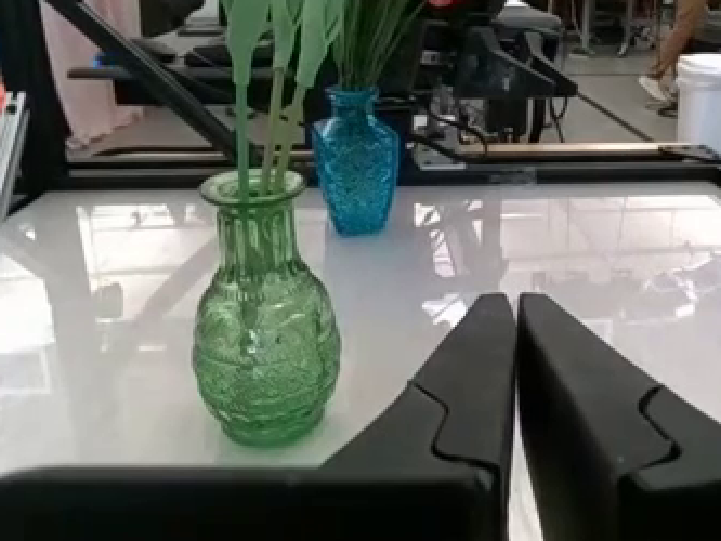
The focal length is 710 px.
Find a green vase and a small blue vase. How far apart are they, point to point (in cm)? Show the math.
Green vase: pixel (263, 321), depth ≈ 33.9 cm
Small blue vase: pixel (356, 139), depth ≈ 60.2 cm
Difference across the image ≈ 11.5 cm
Depth difference = 60.2 - 33.9 = 26.3 cm
Distance = sqrt(difference across the image^2 + depth difference^2) = sqrt(11.5^2 + 26.3^2) = 28.7 cm
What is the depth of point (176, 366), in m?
0.43
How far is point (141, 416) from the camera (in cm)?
38.4
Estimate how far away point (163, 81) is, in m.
0.71
